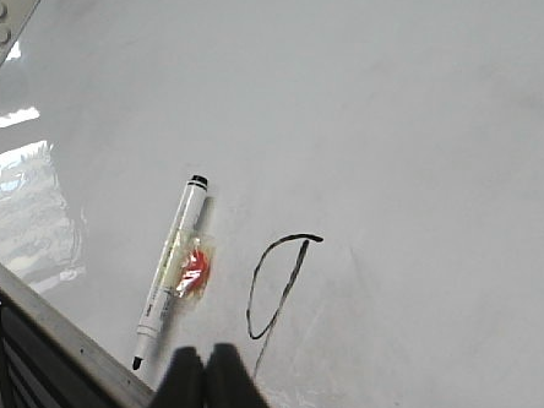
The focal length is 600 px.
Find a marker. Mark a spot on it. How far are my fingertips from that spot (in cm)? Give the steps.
Where the fingertips would meet: at (205, 389), depth ≈ 11.7 cm
Marker: at (168, 270), depth ≈ 38.6 cm
Forward = object depth - fingertip depth = 38.6 - 11.7 = 26.9 cm
Right of the fingertips ≈ -2.2 cm
Down from the fingertips ≈ -0.3 cm
Total distance = √(forward² + right² + down²) = √(26.9² + (-2.2)² + (-0.3)²) = 27.0 cm
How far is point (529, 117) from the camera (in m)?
0.293
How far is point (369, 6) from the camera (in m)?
0.400
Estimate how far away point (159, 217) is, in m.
0.458
